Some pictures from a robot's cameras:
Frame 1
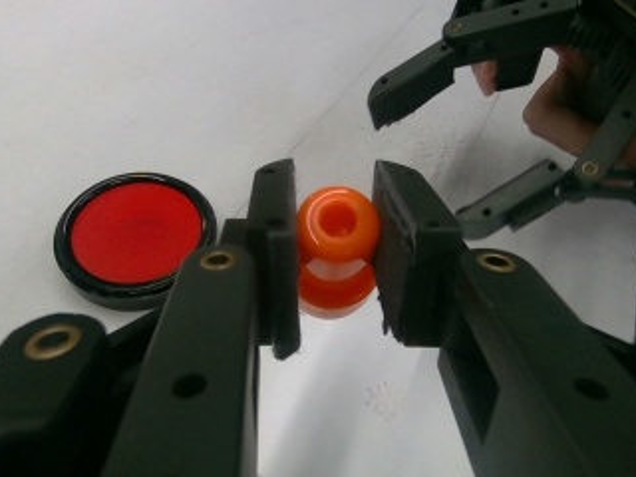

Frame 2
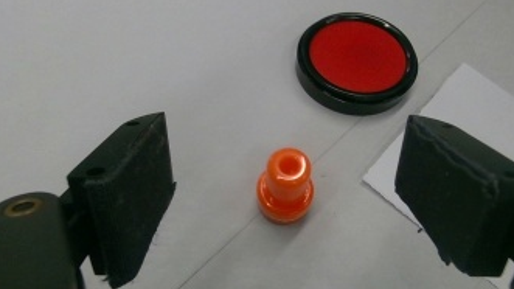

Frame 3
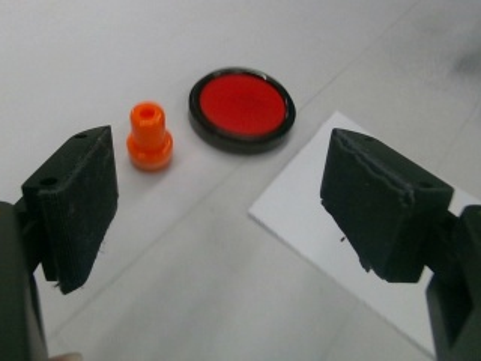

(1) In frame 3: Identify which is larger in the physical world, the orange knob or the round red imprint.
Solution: The round red imprint.
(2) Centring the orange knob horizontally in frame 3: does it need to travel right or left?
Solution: Right.
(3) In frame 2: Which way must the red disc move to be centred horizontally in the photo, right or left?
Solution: Left.
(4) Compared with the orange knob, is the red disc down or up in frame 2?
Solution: Up.
